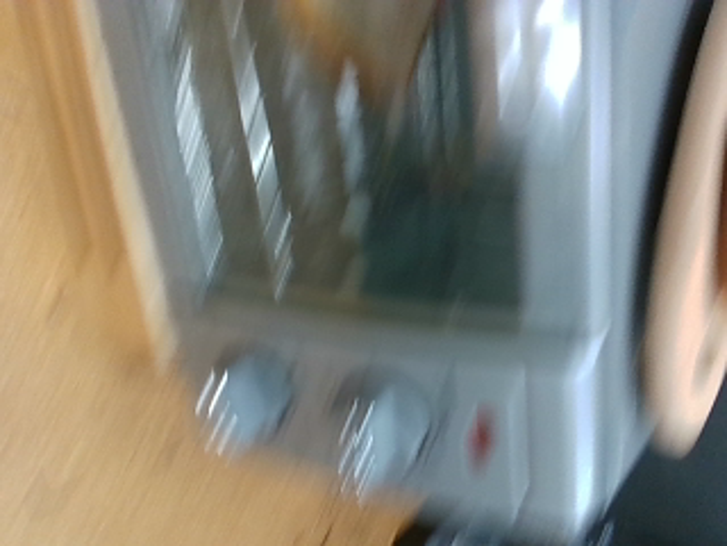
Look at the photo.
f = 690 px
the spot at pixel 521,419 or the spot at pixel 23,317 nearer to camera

spot at pixel 521,419

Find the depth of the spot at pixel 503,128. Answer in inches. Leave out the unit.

8.2

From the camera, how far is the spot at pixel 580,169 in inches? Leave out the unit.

8.0

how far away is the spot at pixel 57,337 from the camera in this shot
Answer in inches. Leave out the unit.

13.4

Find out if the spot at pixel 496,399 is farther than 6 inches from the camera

yes

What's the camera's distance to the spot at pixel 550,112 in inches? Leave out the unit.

7.8

